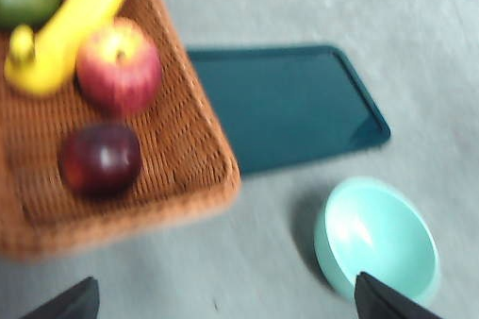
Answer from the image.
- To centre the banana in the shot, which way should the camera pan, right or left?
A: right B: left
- B
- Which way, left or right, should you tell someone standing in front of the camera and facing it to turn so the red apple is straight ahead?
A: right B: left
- A
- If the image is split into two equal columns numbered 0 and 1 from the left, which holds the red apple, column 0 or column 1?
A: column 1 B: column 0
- B
